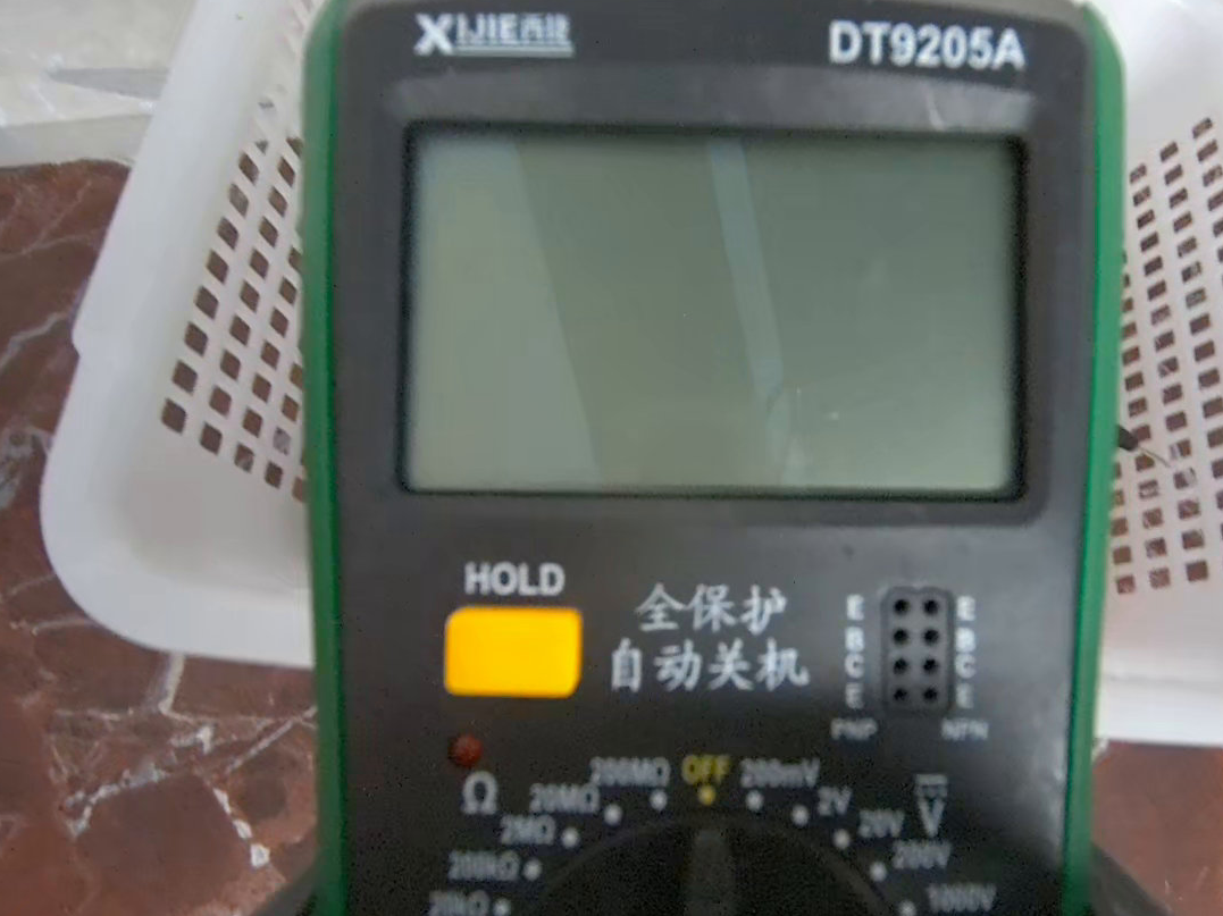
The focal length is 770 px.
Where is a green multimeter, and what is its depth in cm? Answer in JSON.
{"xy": [714, 217], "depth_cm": 7.7}
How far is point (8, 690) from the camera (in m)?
0.247
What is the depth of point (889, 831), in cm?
7.5
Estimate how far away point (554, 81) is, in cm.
7.5
